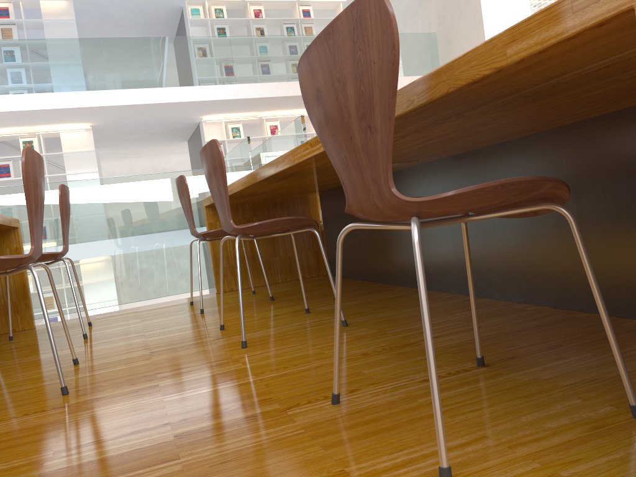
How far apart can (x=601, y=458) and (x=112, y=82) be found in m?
8.13

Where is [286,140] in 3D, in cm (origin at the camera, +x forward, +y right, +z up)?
(422, -24, 75)

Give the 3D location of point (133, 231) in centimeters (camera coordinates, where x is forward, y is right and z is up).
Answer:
(335, -112, 4)

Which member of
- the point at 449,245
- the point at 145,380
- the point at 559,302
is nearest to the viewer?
the point at 145,380

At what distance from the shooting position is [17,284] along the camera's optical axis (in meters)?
2.98

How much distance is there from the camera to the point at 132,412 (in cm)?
127

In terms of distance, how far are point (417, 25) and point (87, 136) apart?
20.3 feet

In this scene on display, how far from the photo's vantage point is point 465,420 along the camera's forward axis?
96 cm

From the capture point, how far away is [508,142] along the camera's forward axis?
6.04ft

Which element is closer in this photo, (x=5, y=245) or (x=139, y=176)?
(x=5, y=245)

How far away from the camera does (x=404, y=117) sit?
1083 mm

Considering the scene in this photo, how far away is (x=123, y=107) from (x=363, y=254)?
6.00 metres

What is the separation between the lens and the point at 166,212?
11.3 ft

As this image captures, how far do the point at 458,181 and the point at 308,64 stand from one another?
1.27 m

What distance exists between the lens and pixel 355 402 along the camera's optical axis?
44.3 inches

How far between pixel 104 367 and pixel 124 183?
70.8 inches

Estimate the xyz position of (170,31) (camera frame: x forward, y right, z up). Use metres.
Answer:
(10.62, -2.84, 3.98)

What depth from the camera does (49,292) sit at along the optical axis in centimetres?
315

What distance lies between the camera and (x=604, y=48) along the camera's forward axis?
741 millimetres

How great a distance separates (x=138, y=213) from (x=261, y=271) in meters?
0.84

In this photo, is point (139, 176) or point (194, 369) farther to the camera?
point (139, 176)

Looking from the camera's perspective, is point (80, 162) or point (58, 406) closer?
point (58, 406)

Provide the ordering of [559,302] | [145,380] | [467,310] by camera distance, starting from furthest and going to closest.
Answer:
1. [467,310]
2. [559,302]
3. [145,380]
